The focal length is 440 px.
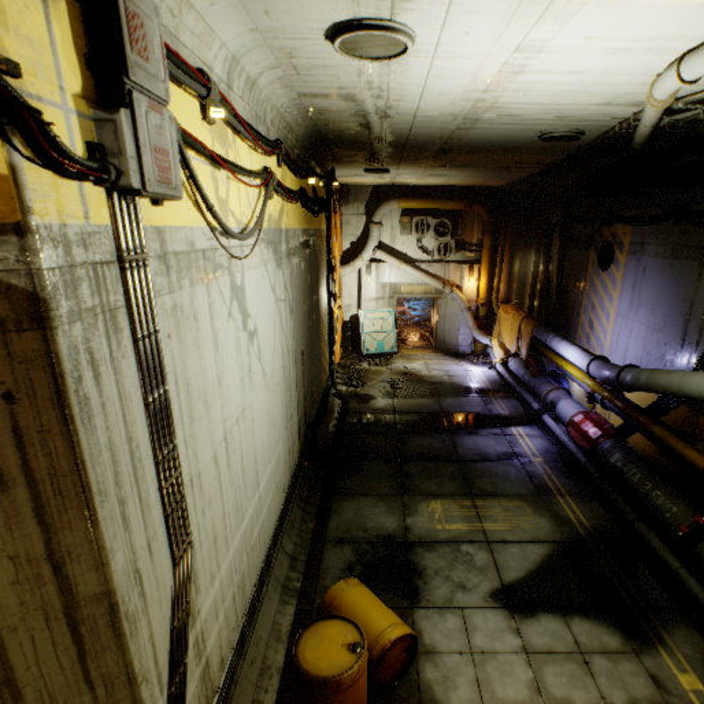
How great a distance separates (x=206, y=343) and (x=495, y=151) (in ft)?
29.7

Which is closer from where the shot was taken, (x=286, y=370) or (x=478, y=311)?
(x=286, y=370)

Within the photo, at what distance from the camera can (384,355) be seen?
19783 mm

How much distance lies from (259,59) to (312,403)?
725 cm

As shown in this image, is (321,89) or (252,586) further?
(321,89)

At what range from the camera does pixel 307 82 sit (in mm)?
6031

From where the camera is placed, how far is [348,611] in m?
5.41

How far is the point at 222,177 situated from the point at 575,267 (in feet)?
42.8

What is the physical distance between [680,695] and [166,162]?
25.5ft

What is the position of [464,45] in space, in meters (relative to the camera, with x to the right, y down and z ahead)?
(1.17, -3.09, 4.63)

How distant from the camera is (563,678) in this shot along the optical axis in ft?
16.7

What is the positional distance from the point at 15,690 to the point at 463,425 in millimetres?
11302

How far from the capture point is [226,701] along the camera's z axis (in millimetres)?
4468

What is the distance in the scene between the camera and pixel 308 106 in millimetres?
7146

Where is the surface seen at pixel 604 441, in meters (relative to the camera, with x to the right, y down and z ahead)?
(6.03, 2.15, 9.85)

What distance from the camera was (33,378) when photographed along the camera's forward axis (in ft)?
7.50

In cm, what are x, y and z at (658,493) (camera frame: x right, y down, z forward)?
(587, 272, 777)

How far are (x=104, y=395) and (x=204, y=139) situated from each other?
2.69 meters

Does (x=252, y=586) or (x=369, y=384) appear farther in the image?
(x=369, y=384)

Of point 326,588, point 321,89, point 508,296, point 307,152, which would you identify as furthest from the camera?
point 508,296

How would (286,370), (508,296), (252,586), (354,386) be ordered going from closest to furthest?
(252,586)
(286,370)
(354,386)
(508,296)

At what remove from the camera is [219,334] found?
4.55 m

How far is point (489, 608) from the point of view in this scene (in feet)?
20.4
